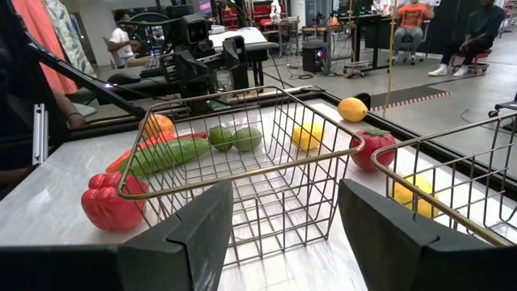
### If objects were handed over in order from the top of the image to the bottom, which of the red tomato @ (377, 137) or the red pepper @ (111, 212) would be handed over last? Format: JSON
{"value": "the red pepper"}

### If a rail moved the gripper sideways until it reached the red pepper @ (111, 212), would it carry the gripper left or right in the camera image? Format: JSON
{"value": "left"}

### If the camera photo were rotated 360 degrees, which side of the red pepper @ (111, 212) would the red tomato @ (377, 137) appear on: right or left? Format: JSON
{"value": "right"}

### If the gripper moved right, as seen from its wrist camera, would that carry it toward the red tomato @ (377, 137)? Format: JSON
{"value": "yes"}

